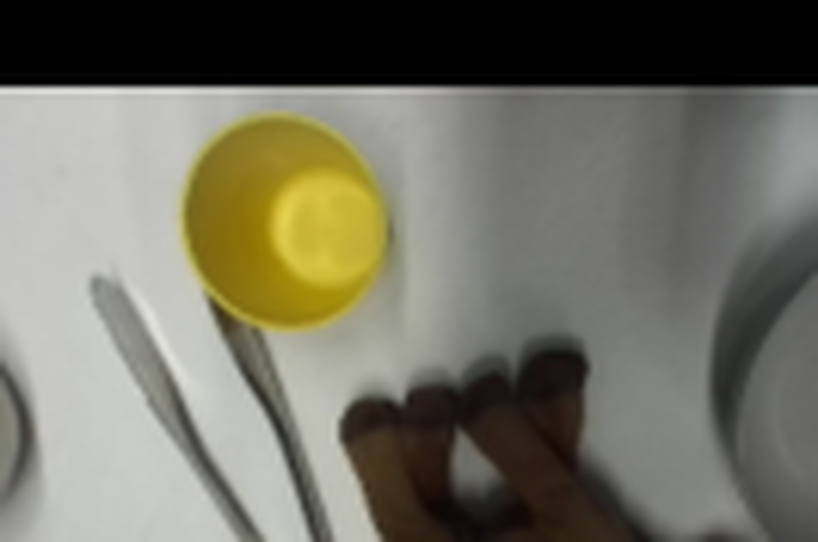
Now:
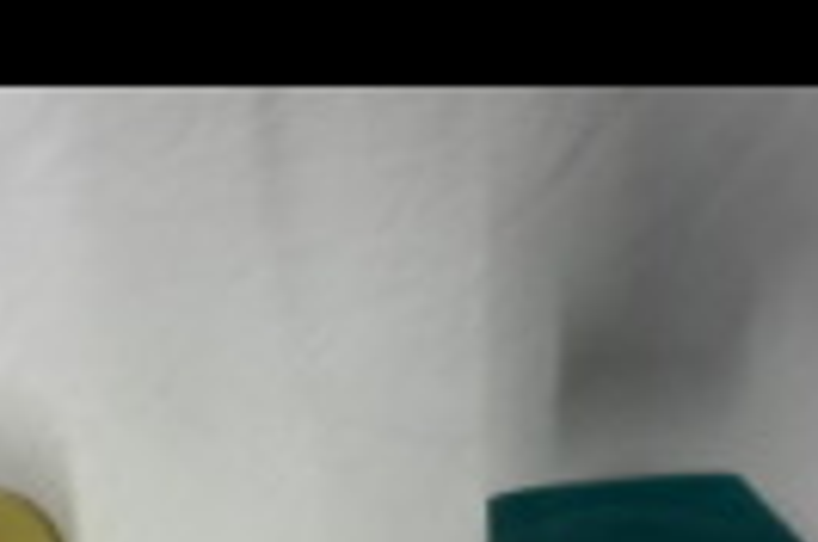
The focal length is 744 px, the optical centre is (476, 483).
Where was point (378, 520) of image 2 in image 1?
[675, 195]
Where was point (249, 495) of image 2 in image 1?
[563, 174]
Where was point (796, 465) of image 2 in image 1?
out of view
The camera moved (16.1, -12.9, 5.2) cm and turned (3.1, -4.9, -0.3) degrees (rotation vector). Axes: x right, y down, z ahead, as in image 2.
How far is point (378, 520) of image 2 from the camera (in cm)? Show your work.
In image 1: (675, 195)
Lens distortion: small
With the camera's turn undone = (675, 195) rotated by (-3.1, 4.9, 0.3) degrees = (742, 235)
Parallax in x = 742 - 378 = 364 px
Pixels from centre = 742 - 476 = 266 px
Depth = (focal length * move right - pixels from centre * move ahead) / parallax = (744 * 16.1 - 266 * 5.2) / 364 = (11978.4 - 1383.2) / 364 = 10595.2 / 364 = 29.1 cm
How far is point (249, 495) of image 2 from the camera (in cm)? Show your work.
In image 1: (563, 174)
Lens distortion: small
With the camera's turn undone = (563, 174) rotated by (-3.1, 4.9, 0.3) degrees = (627, 217)
Parallax in x = 627 - 249 = 378 px
Pixels from centre = 627 - 476 = 151 px
Depth = (focal length * move right - pixels from centre * move ahead) / parallax = (744 * 16.1 - 151 * 5.2) / 378 = (11978.4 - 785.2) / 378 = 11193.2 / 378 = 29.6 cm
